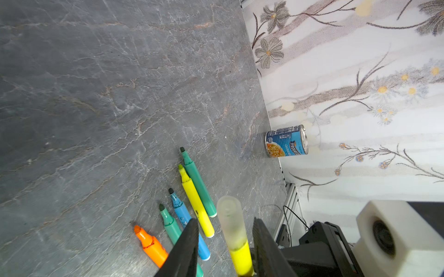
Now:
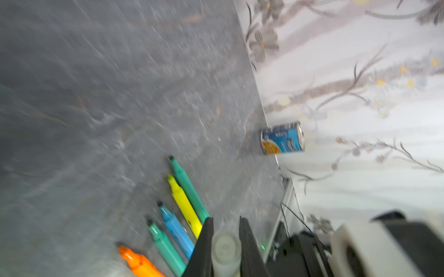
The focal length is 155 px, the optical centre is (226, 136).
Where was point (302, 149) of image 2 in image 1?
[306, 153]
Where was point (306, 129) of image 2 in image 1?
[310, 134]
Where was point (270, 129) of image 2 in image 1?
[274, 131]
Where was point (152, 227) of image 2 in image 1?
[164, 212]
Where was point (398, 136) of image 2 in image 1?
[401, 142]
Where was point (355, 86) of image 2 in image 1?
[358, 93]
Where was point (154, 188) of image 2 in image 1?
[166, 175]
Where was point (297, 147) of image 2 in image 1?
[300, 150]
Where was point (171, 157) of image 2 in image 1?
[182, 149]
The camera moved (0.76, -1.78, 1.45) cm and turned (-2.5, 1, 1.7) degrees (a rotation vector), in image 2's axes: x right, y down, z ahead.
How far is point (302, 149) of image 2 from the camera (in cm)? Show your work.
Match in image 1: (306, 153)
Lens distortion: small
With the camera's turn undone = (306, 153) rotated by (2.5, -1, -1.7) degrees = (303, 144)
Disparity in y = 144 - 149 = -5 px, too small to triangulate
Depth by eye: about 43.4 cm
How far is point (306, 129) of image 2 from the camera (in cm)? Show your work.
Match in image 1: (310, 134)
Lens distortion: small
With the camera's turn undone = (310, 134) rotated by (2.5, -1, -1.7) degrees = (306, 125)
Disparity in y = 125 - 129 = -4 px, too small to triangulate
Depth by eye: about 57.9 cm
